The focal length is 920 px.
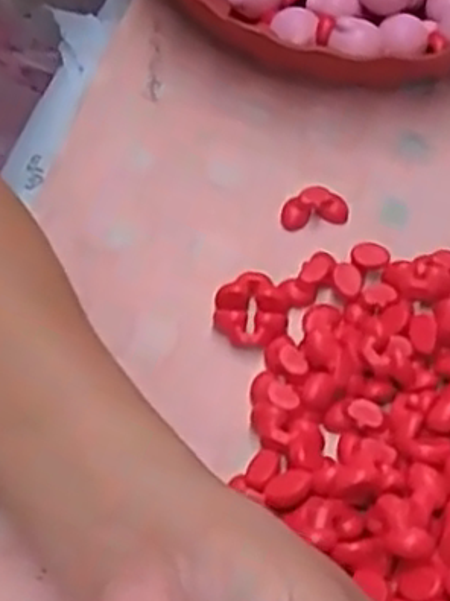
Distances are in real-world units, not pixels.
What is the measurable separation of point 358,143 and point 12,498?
239mm

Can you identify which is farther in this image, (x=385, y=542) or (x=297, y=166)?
(x=297, y=166)

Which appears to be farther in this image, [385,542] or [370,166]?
[370,166]

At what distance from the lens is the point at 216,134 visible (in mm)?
461

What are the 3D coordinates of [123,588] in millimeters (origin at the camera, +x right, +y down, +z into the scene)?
(-30, 86, 294)

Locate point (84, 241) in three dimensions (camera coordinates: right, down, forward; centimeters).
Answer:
(-6.3, -2.7, 42.5)

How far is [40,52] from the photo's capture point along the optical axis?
1.213 m

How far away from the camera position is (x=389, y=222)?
427 mm

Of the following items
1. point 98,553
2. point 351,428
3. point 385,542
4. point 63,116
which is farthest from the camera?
point 63,116

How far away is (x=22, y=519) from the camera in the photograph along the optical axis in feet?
1.073

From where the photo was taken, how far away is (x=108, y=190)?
17.43 inches

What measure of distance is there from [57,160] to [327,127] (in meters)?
0.136

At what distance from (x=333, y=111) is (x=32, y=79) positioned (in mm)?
853

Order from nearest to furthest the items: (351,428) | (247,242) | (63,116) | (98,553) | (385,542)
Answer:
(98,553) < (385,542) < (351,428) < (247,242) < (63,116)

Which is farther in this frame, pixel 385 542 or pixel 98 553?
pixel 385 542

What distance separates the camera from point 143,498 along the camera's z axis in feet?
0.976

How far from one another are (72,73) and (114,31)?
38mm

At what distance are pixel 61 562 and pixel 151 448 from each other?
0.046 meters

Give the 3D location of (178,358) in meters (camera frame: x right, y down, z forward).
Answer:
(-0.019, 0.024, 0.404)

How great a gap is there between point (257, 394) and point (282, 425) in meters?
0.021

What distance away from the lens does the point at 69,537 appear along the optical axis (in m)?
0.311

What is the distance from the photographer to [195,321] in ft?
1.332

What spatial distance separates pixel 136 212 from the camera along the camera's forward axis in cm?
43.5
